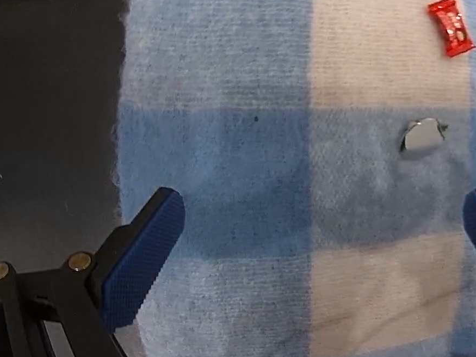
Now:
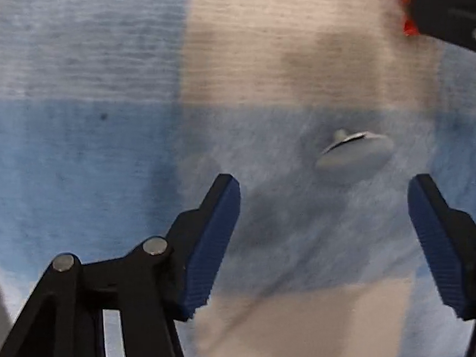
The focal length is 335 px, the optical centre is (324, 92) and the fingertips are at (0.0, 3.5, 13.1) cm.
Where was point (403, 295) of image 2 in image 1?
[459, 246]
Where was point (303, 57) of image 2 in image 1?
[386, 76]
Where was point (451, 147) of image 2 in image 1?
out of view
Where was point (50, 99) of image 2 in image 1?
[209, 109]
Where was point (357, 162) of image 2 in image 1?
[423, 143]
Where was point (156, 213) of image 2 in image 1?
[292, 186]
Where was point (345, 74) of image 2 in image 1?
[412, 85]
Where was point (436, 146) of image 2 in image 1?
[472, 131]
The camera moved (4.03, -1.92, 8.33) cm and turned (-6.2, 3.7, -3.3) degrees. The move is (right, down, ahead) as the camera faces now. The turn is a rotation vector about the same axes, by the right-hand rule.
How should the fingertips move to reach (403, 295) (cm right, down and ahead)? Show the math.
In image 1: (459, 246)
Lens distortion: noticeable, but triangulation still works here
With the camera's turn undone = (459, 246) rotated by (6.2, -3.7, 3.3) degrees = (422, 208)
Shift in y = 208 - 295 = -87 px
Pixels from centre = 208 - 92 = 116 px
Depth = (focal length * move down - pixels from centre * move ahead) / shift = (335 * (-1.92) - 116 * 8.33) / (-87) = (-643.2 - 966.28) / (-87) = -1609.48 / (-87) = 18.5 cm
Right of the camera ≈ 5.2 cm
Down from the camera ≈ 13.3 cm
From the fingertips = (right, down, depth) - fingertips = (5.2, 13.3, 18.5) - (0.0, 3.5, 13.1) = (5.2, 9.8, 5.4) cm
Would closing now pinch that exact spot? no
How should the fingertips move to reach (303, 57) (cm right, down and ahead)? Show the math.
In image 1: (386, 76)
Lens distortion: small
With the camera's turn undone = (386, 76) rotated by (6.2, -3.7, 3.3) degrees = (366, 43)
Shift in x = 366 - 303 = 63 px
Pixels from centre = 366 - 324 = 42 px
Depth = (focal length * move right - pixels from centre * move ahead) / shift = (335 * 4.03 - 42 * 8.33) / 63 = (1350.05 - 349.86) / 63 = 1000.19 / 63 = 15.9 cm
Right of the camera = (x - centre x) * depth / focal length = (303 - 324) * 15.9 / 335 = -1.0 cm
Down from the camera = (y - centre y) * depth / focal length = (57 - 92) * 15.9 / 335 = -1.7 cm
From the fingertips = (right, down, depth) - fingertips = (-1.0, -1.7, 15.9) - (0.0, 3.5, 13.1) = (-1.0, -5.2, 2.8) cm
Would closing now pinch that exact spot? no
